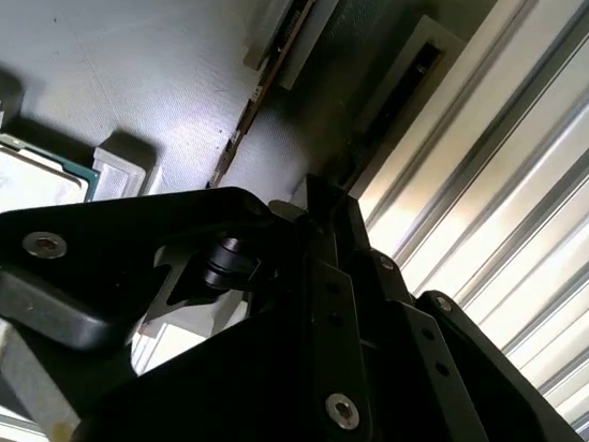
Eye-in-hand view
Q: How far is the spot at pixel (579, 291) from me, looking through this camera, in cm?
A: 18.8 centimeters from the camera.
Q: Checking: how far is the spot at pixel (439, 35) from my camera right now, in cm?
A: Roughly 11.4 centimeters.
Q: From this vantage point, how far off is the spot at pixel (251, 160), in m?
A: Approximately 0.154 meters.
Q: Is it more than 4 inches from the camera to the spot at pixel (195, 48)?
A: Yes
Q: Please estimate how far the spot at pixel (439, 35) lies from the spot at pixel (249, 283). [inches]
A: About 3.3 inches apart.
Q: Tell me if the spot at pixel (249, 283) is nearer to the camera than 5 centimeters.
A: No
